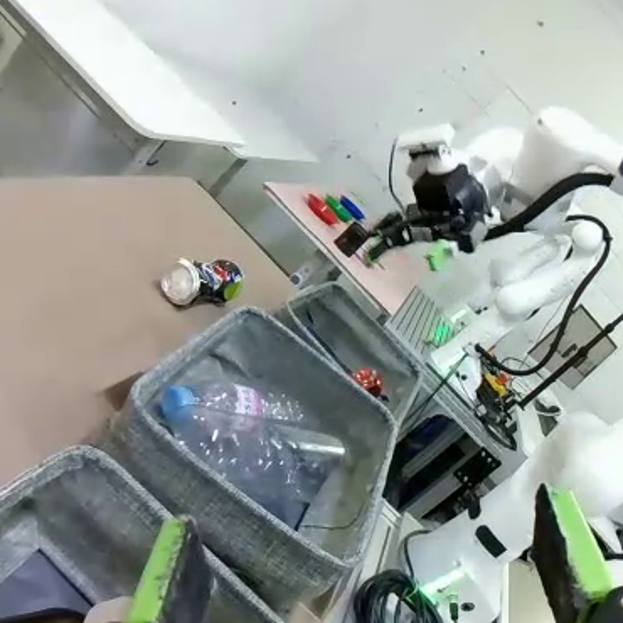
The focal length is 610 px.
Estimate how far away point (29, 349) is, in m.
0.492
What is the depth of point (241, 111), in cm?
251.6
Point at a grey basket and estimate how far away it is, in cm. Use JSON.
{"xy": [292, 566], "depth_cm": 43.7}
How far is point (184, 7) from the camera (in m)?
2.054
